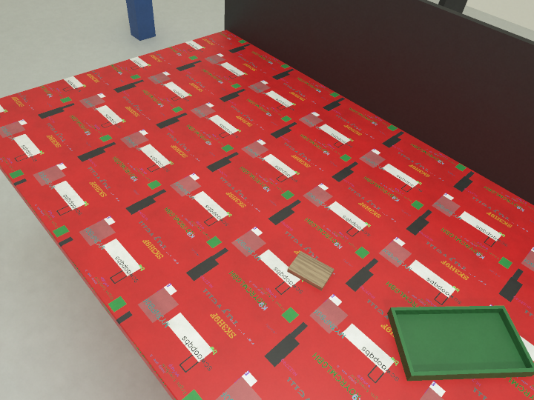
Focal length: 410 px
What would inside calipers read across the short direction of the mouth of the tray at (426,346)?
approx. 0.110 meters
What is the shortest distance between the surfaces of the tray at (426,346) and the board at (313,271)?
approx. 0.122 meters
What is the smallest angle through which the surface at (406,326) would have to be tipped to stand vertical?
approx. 90 deg
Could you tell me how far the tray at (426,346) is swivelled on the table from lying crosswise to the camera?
approx. 4 deg
